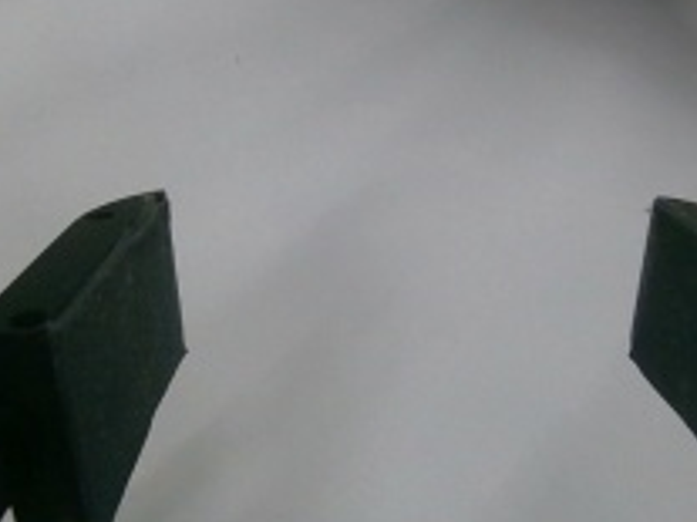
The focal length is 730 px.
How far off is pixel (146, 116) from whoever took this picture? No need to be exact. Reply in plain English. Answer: Roughly 7 in from the viewpoint.
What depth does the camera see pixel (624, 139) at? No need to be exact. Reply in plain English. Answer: Pixel (624, 139) sits about 9 in away.
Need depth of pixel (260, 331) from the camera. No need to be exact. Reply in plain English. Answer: The depth is 6 in.
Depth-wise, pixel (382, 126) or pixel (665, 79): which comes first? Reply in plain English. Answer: pixel (382, 126)
